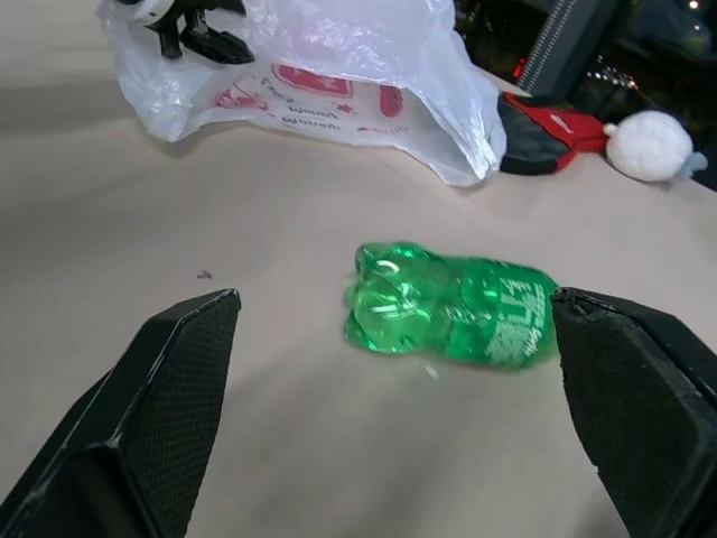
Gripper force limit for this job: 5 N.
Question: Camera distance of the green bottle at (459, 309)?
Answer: It's about 22.8 centimeters away.

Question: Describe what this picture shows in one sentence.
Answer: A robot gripper's two black jaws are open over a pale surface with a green plastic bottle lying on it, and a white plastic bag, a red and black item and a round white fuzzy object are farther back.

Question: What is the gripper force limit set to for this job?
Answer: The gripper force limit is set to 5 N.

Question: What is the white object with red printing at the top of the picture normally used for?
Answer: Carrying shopping or other items

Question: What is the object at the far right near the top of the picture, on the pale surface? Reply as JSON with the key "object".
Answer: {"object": "round white fuzzy object"}

